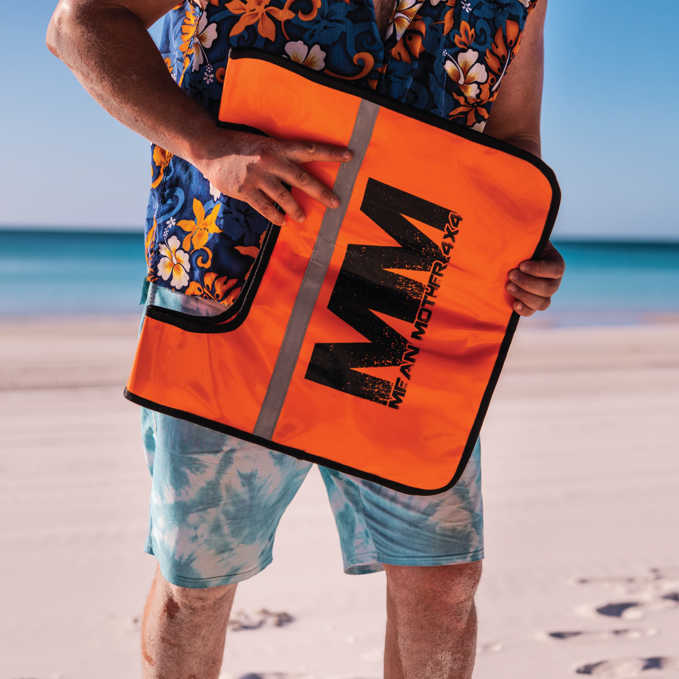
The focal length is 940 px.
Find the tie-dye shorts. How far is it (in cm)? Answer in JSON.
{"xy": [258, 492], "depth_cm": 118.3}
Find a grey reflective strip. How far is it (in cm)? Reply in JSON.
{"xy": [315, 273], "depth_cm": 110.5}
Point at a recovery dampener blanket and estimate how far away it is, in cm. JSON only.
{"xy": [360, 290], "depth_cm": 111.3}
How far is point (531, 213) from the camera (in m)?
1.112
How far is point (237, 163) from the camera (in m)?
1.023
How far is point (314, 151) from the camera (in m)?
1.033
